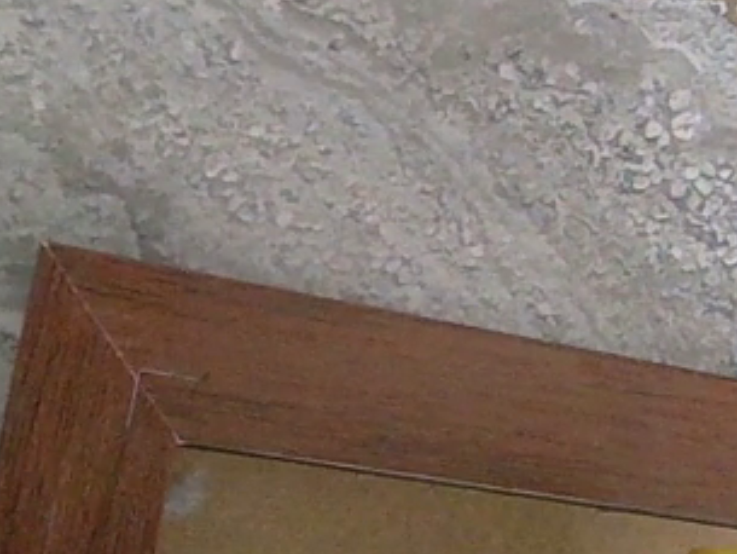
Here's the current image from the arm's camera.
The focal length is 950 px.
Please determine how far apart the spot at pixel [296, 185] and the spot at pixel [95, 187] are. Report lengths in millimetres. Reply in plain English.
The real-world distance between the spot at pixel [296, 185] and the spot at pixel [95, 187] is approximately 21 millimetres.
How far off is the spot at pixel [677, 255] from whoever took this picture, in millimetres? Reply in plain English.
Relative to the camera, the spot at pixel [677, 255] sits at a depth of 119 millimetres.
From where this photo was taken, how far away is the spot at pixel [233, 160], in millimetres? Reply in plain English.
From the lens, the spot at pixel [233, 160] is about 100 millimetres away.
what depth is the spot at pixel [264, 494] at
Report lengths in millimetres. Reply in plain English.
Seen from the camera, the spot at pixel [264, 494] lies at a depth of 94 millimetres.
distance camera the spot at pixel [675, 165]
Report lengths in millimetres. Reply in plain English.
From where the picture was taken, the spot at pixel [675, 165] is about 119 millimetres away.
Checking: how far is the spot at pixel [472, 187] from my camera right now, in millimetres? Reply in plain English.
The spot at pixel [472, 187] sits 110 millimetres from the camera.
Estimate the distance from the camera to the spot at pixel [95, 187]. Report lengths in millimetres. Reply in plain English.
In this image, the depth of the spot at pixel [95, 187] is roughly 95 millimetres.
